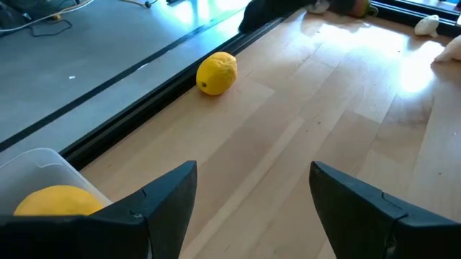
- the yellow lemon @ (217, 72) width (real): 5.3 centimeters
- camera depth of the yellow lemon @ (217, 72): 30.1 centimeters
